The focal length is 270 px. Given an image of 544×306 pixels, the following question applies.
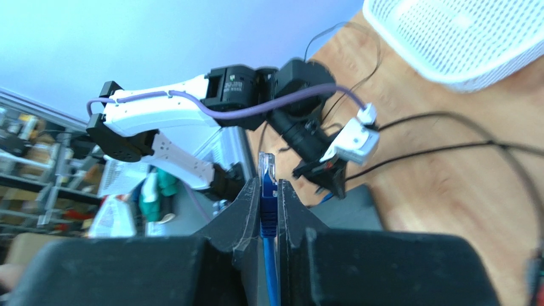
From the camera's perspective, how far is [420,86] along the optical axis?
1.747 ft

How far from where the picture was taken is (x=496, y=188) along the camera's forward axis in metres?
0.397

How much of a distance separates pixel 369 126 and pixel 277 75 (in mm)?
135

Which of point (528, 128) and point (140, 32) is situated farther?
point (140, 32)

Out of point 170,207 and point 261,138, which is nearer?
point 261,138

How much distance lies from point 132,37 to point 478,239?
89.8 centimetres

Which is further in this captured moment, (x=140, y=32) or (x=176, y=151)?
(x=140, y=32)

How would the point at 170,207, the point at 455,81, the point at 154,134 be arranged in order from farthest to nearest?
the point at 170,207
the point at 154,134
the point at 455,81

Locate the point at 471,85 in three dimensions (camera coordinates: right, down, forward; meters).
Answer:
(0.317, -0.104, 0.424)

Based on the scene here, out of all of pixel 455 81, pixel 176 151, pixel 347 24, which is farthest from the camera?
pixel 347 24

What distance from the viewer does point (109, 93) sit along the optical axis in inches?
17.65

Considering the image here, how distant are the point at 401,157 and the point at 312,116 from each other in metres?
0.229

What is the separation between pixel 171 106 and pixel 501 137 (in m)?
0.497

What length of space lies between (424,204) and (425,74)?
216mm

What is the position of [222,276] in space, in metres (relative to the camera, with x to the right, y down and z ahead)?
(-0.007, 0.019, 0.041)

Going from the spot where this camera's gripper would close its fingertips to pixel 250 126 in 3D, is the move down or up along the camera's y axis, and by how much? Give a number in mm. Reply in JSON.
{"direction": "up", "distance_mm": 54}

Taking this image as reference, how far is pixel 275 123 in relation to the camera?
0.403 metres

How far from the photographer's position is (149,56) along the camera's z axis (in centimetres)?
81.1

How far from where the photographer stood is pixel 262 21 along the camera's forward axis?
78.6 centimetres

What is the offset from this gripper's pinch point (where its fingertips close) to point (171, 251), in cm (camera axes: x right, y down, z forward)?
(-1.1, -0.5, -11.7)

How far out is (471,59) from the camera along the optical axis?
455 mm

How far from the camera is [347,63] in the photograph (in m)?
0.693

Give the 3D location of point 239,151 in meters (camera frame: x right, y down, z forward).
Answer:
(-0.092, -0.002, 0.860)

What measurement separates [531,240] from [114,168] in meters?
1.294

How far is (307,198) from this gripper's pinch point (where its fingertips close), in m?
0.502

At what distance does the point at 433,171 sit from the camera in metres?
0.464

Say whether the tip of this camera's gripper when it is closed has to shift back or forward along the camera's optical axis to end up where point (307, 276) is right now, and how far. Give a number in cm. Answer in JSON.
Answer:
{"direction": "back", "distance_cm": 11.7}
